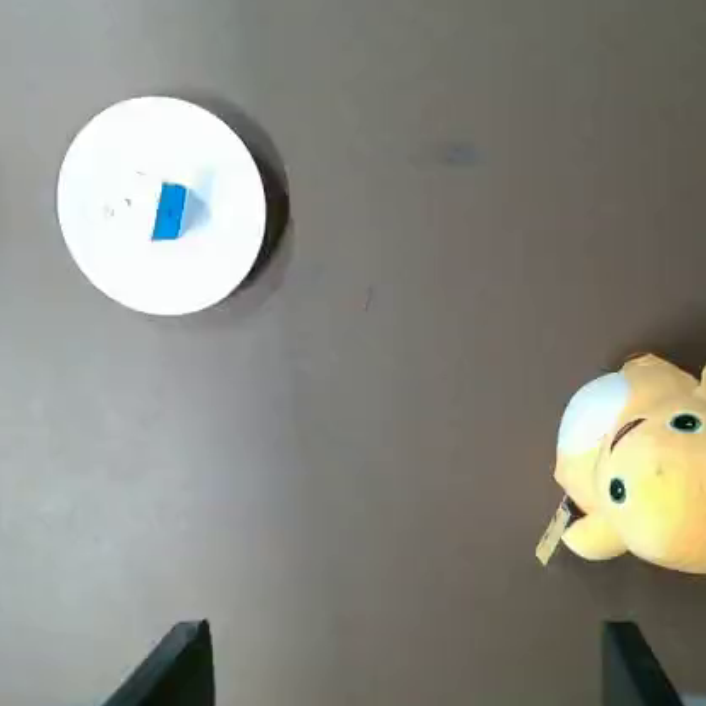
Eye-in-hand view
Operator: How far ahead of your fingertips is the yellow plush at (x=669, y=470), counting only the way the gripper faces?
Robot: 23.8cm
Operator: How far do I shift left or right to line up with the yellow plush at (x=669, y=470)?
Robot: 13.9cm to the right
